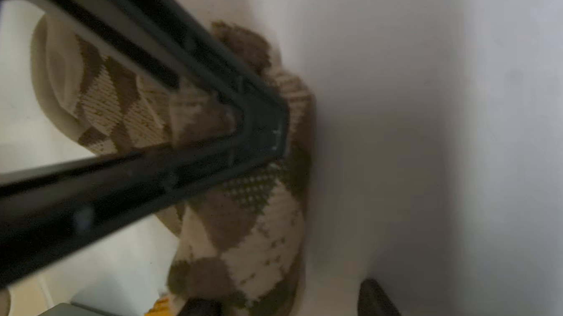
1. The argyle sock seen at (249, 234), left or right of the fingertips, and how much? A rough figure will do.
0.01 meters to the left
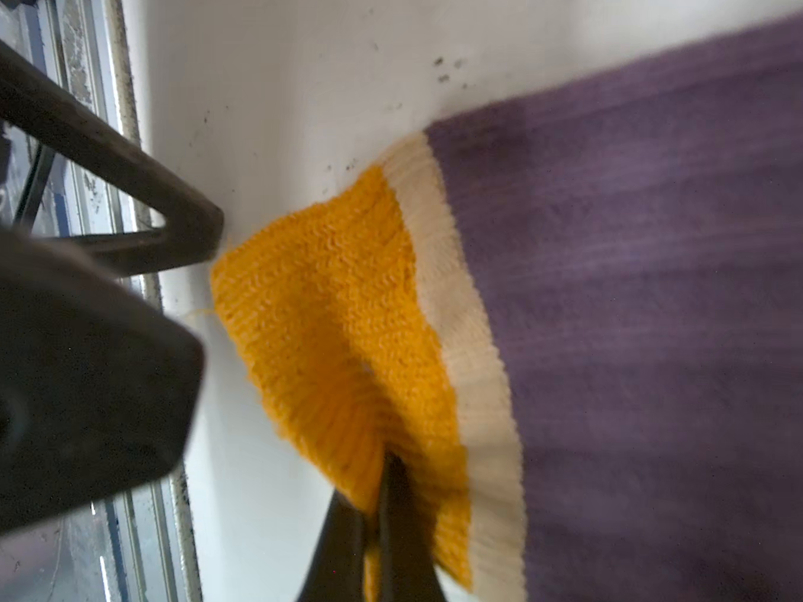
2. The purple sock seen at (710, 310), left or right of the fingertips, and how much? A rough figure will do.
0.05 meters to the right
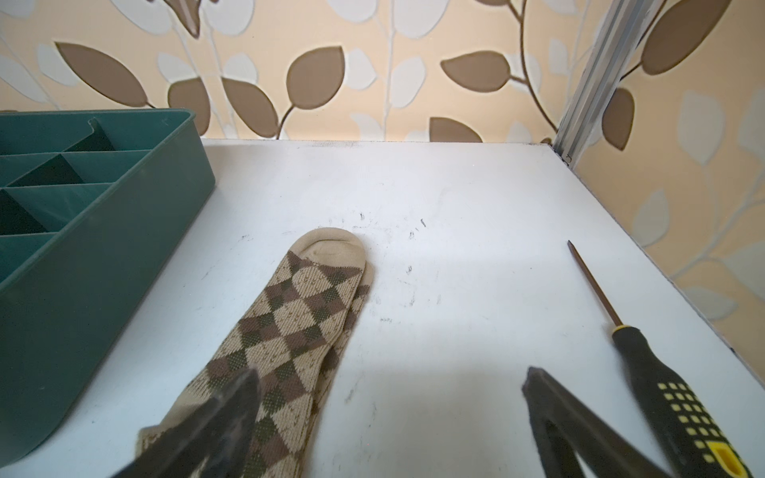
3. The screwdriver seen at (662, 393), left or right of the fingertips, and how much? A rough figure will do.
0.16 meters to the right
